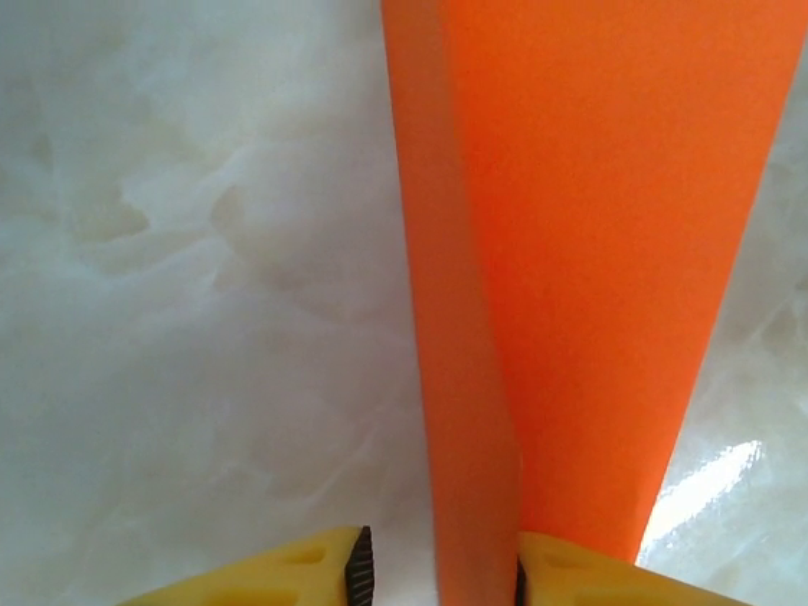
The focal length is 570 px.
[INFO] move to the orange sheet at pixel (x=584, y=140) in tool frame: 3 cm to the right; 6 cm up; 5 cm forward.
